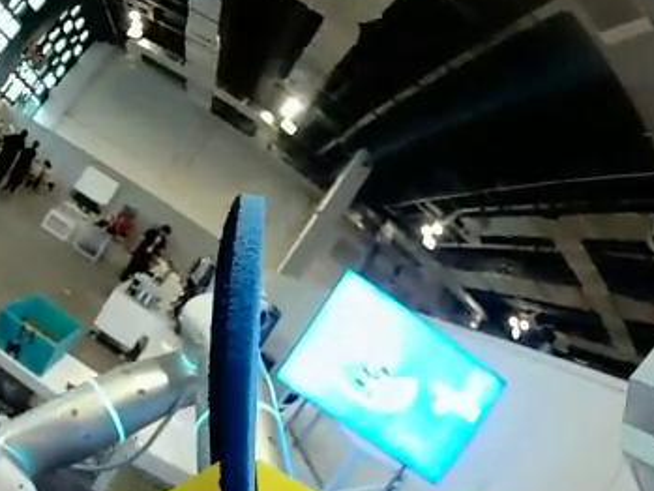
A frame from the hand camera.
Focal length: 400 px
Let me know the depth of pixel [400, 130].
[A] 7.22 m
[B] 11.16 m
A

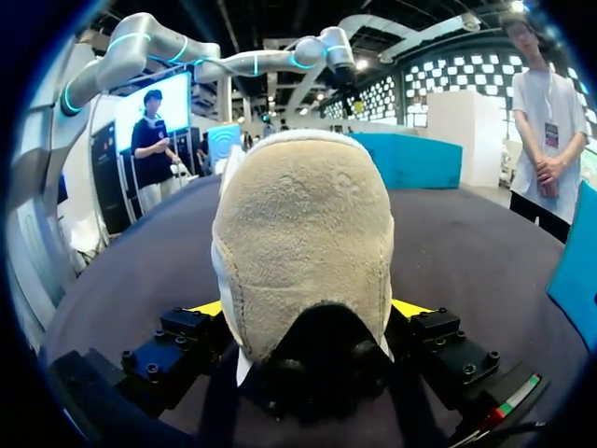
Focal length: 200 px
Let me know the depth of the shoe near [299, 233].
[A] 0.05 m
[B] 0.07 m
A

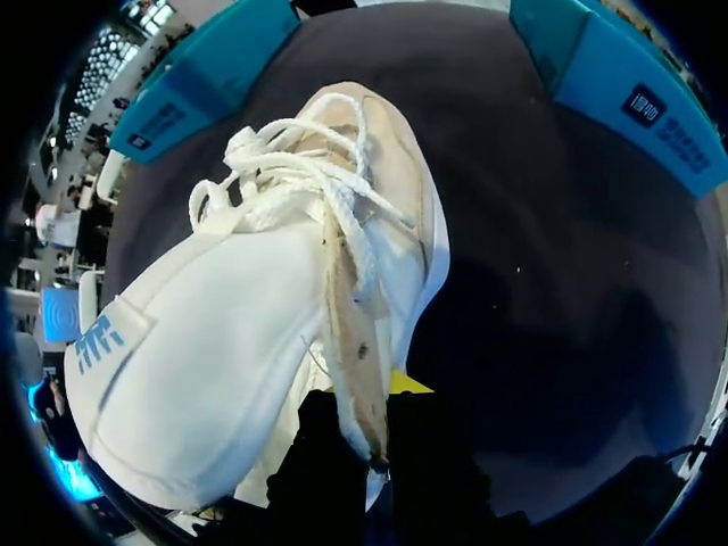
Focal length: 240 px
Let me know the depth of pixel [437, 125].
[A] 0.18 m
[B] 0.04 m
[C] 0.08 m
A

